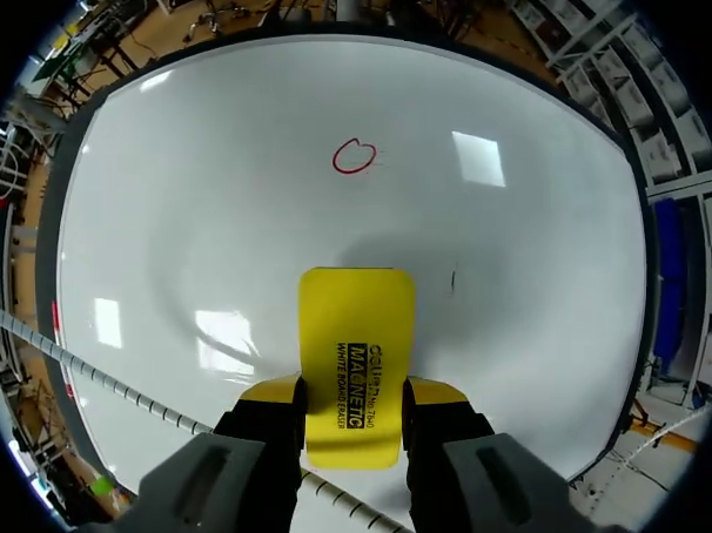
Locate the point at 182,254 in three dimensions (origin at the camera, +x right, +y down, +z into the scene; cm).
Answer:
(-12.8, -1.0, 15.1)

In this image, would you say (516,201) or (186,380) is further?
(516,201)

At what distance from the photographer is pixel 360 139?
6.44 inches

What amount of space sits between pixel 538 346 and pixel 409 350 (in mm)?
163

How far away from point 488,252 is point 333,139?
0.141 metres

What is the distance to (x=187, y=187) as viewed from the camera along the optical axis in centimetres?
15.3

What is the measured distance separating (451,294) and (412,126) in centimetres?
13.0

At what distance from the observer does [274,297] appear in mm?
155

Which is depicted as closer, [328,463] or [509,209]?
[328,463]

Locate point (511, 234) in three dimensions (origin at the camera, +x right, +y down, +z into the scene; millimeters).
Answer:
(125, -26, 169)

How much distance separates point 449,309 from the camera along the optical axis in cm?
16.3

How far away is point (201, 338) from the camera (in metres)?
0.149

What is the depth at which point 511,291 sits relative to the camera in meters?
0.167

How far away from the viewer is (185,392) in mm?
145

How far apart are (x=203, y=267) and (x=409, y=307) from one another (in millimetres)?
141

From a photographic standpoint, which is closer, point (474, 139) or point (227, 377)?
point (227, 377)

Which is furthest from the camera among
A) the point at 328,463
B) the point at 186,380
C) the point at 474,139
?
the point at 474,139

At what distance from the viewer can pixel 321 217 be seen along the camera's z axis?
0.159 meters

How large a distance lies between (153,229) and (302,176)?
13.1cm

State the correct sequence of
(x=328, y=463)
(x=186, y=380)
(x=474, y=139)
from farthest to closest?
(x=474, y=139) → (x=186, y=380) → (x=328, y=463)

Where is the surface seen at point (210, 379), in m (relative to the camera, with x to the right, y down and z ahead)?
(-0.108, 0.084, 0.148)

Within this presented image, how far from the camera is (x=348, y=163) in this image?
0.162m

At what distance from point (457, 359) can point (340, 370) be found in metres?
0.110
